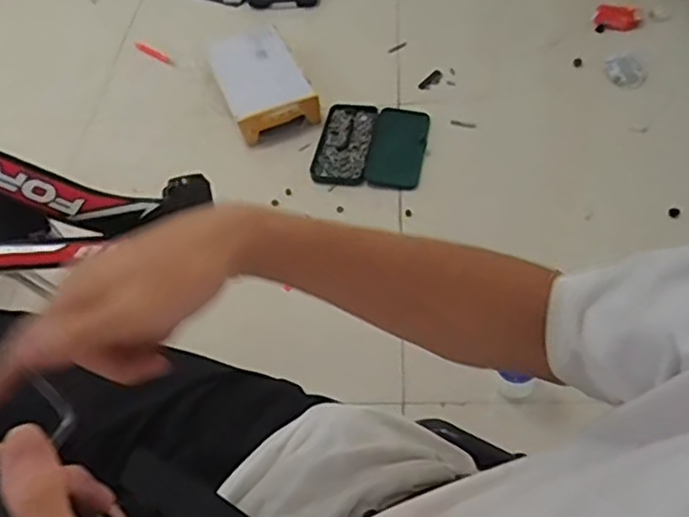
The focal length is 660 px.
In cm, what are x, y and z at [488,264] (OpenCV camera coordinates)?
(9.1, 0.4, 42.0)

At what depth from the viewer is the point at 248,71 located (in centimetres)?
164.4

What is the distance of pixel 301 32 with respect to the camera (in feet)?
5.915

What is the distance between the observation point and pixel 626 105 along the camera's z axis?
1.532 meters

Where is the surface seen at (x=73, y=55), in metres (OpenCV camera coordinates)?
(-0.792, -0.595, 1.931)

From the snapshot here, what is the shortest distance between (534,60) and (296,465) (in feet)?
4.510

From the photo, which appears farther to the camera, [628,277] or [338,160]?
[338,160]

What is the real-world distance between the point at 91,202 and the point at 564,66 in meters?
1.193

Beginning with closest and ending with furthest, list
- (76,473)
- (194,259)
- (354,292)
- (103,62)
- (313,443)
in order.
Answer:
1. (76,473)
2. (194,259)
3. (354,292)
4. (313,443)
5. (103,62)

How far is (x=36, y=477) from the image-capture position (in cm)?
25.6

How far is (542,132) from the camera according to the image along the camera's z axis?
4.930 ft

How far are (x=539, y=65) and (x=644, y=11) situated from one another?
0.361 meters

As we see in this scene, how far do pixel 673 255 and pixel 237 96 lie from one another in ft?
4.699

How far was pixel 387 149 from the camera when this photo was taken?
147.0cm

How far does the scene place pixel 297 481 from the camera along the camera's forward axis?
1.419 ft

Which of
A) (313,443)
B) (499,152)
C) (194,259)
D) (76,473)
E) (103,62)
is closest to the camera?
(76,473)

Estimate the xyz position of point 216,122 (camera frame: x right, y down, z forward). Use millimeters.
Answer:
(-309, -330, 1602)

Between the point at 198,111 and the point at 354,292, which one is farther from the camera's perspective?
the point at 198,111

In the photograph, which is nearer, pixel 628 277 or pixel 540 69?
pixel 628 277

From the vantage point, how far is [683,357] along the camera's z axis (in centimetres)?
30.5

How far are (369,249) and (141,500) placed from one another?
0.274 metres

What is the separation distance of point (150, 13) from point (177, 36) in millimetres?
178

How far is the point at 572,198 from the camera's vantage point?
1.419 m
